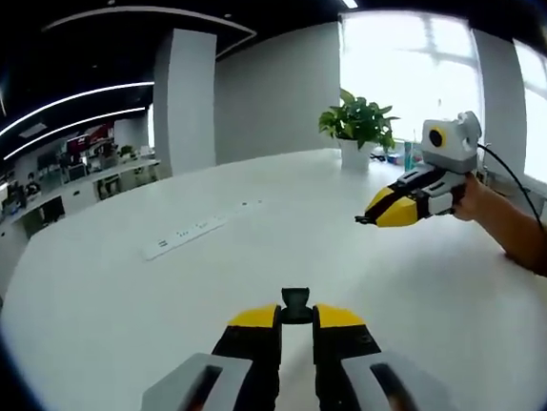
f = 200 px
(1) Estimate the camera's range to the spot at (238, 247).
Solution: 0.29 metres
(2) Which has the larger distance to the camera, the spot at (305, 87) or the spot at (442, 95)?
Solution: the spot at (305, 87)
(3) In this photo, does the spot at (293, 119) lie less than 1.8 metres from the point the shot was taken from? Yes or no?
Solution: no
